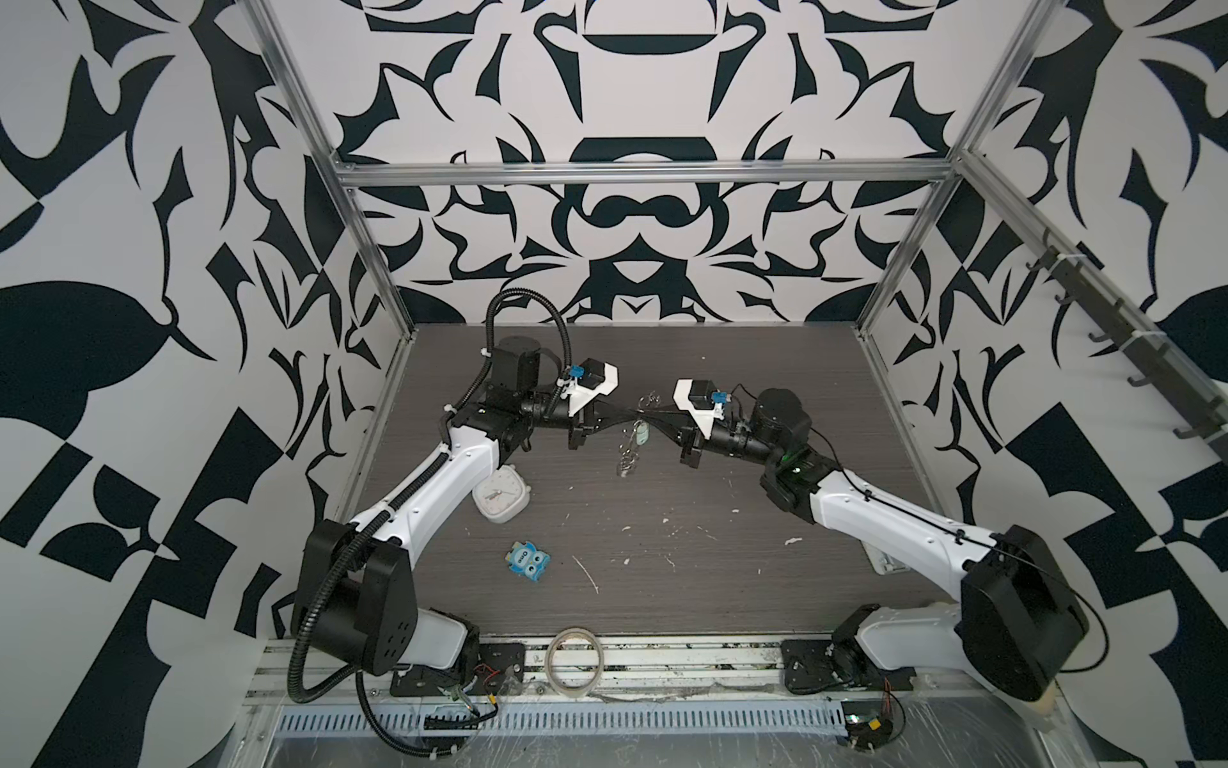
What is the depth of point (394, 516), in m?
0.46
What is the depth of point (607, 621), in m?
0.80
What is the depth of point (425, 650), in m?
0.57
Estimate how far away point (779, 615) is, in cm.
80.9
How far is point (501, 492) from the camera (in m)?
0.91
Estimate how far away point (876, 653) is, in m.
0.63
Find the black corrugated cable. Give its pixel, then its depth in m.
(348, 681), 0.457 m
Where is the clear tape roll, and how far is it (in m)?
(551, 653), 0.749 m
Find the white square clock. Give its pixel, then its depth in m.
(504, 498), 0.905 m
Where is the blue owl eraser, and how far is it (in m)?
(526, 559), 0.850 m
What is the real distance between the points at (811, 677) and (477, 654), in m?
0.51
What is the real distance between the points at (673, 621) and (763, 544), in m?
0.22
